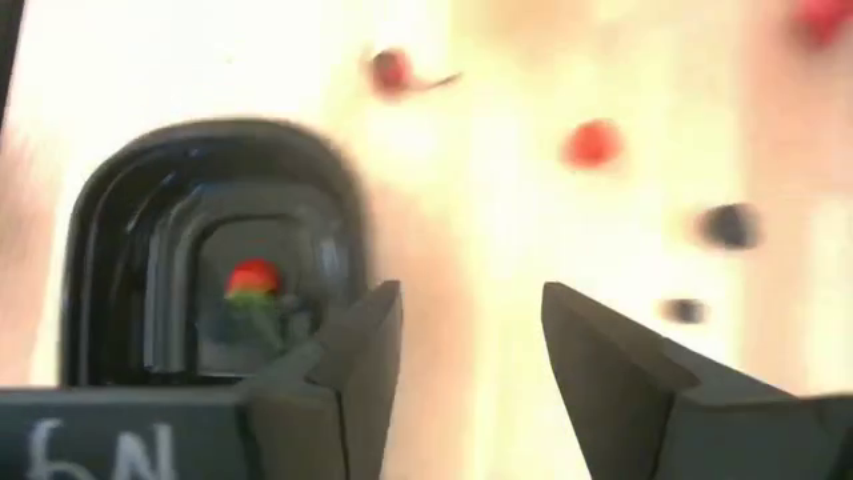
Give me the side offset to the red berry at (593, 142), measured from the fingertips.
A) 0.086 metres to the left B) 0.086 metres to the right
Answer: B)
